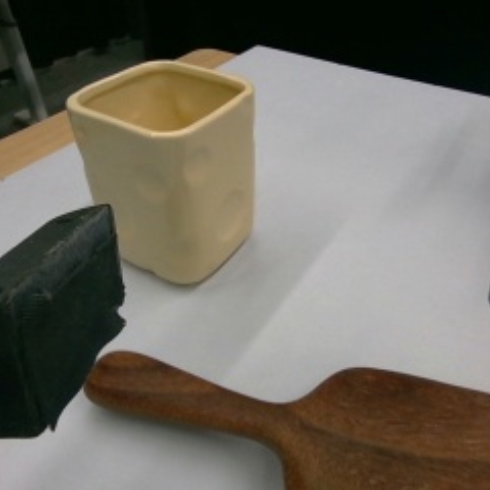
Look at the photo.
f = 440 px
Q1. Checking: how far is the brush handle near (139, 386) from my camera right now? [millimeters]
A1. 202 mm

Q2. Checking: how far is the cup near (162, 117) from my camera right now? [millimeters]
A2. 288 mm

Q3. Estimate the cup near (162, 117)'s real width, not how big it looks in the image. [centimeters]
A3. 9.5 cm

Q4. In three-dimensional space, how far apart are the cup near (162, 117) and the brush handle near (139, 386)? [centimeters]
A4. 17.2 cm

